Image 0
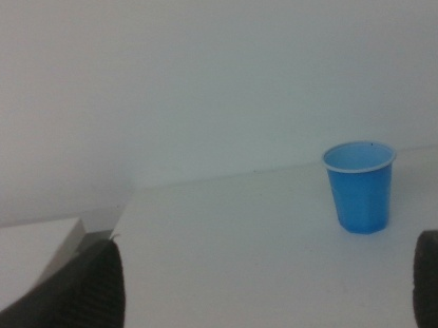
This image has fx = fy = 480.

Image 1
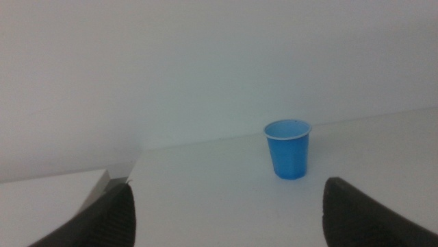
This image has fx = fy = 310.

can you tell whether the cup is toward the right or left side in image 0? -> right
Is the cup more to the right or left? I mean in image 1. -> right
